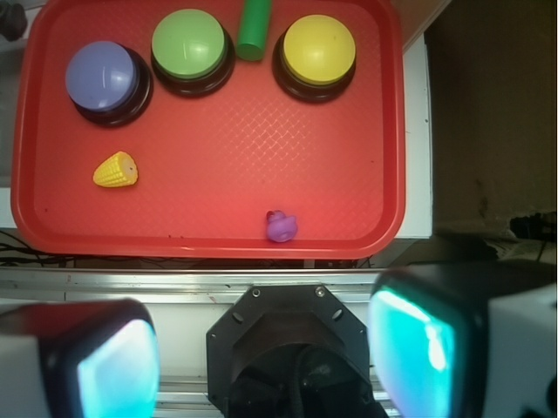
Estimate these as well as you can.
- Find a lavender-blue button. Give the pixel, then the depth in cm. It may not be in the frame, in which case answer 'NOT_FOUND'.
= (105, 77), 26 cm
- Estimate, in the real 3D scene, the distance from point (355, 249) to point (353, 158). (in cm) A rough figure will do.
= 9
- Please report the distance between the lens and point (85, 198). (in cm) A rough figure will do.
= 29
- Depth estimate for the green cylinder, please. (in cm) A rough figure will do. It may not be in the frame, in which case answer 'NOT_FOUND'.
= 27
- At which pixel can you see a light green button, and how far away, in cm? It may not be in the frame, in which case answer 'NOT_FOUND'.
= (193, 45), 26 cm
